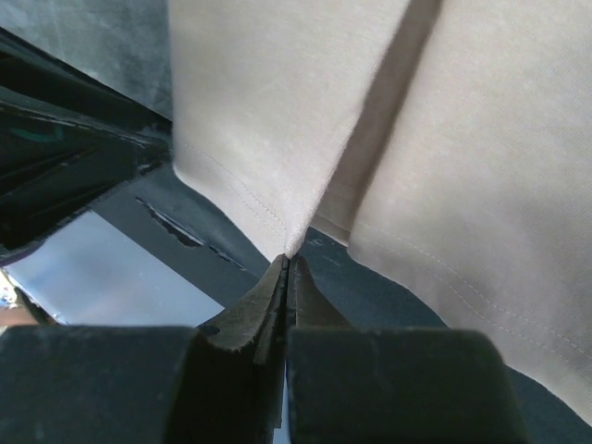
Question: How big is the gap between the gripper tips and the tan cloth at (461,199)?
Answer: roughly 7.0 centimeters

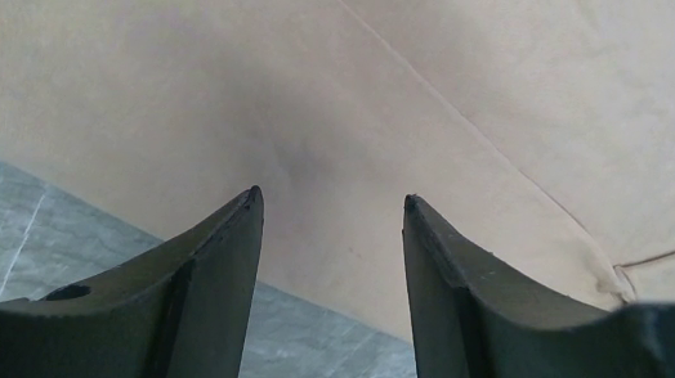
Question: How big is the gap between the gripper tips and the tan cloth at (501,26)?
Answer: roughly 16.1 centimeters

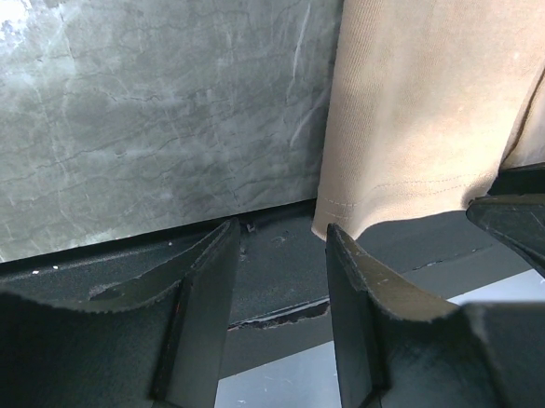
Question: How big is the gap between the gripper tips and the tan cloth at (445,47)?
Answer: roughly 9.3 centimeters

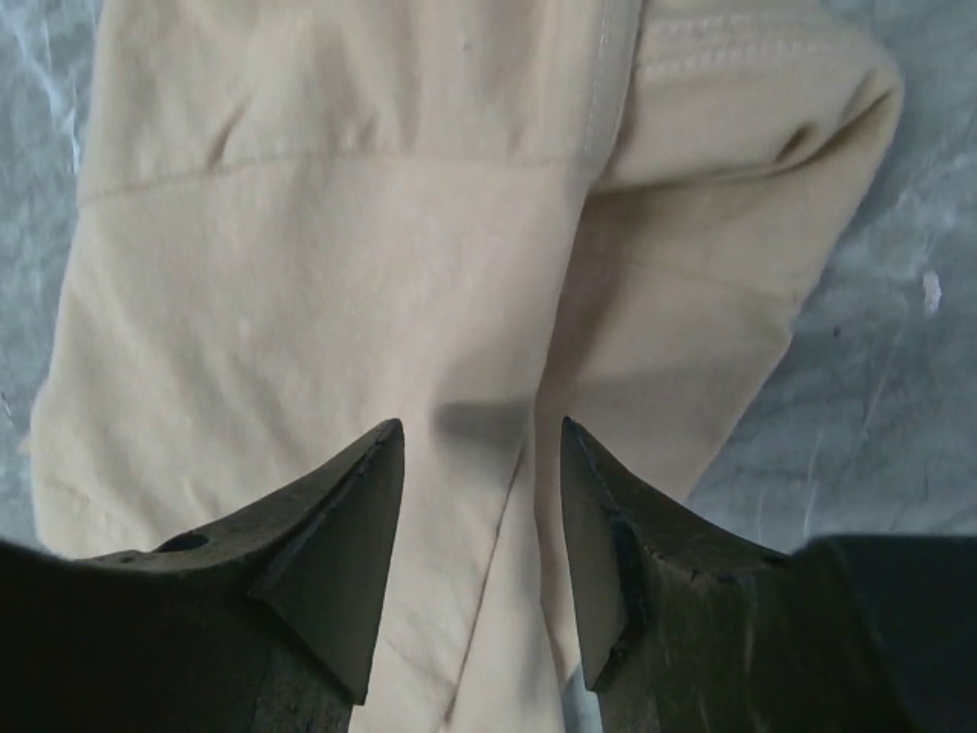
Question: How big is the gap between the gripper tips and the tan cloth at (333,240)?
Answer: roughly 6.7 centimeters

